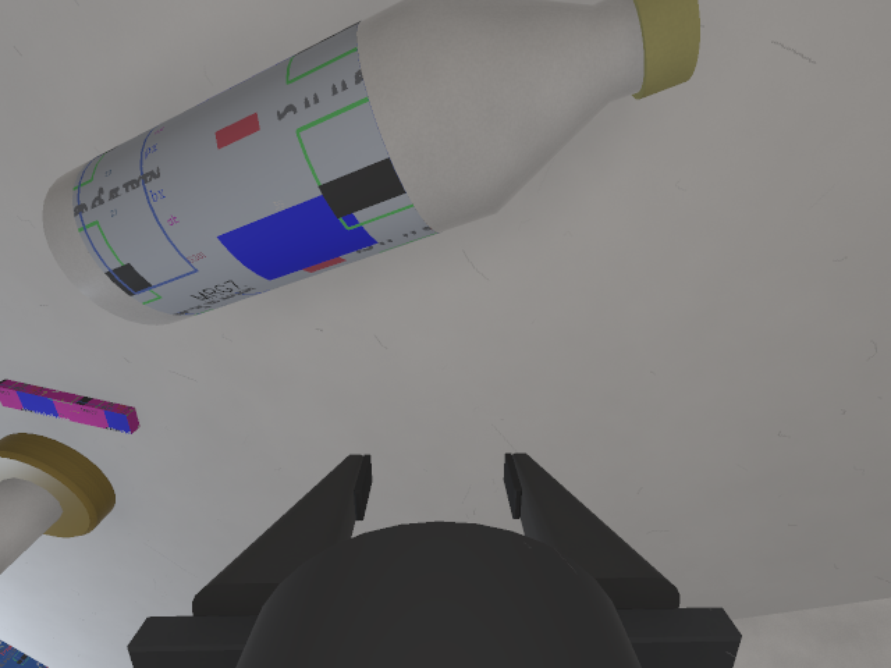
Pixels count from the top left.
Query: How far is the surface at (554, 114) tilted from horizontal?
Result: About 36°
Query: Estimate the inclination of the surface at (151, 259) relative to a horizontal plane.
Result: About 7°
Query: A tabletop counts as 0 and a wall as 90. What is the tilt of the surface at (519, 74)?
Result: About 27°
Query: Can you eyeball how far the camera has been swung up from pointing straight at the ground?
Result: About 30°
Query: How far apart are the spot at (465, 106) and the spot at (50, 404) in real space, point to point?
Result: About 31.8 cm
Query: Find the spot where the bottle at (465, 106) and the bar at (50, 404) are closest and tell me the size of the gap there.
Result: About 12.6 cm
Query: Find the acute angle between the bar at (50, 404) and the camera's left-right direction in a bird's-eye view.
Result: About 10°
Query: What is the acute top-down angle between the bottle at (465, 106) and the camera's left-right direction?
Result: About 20°
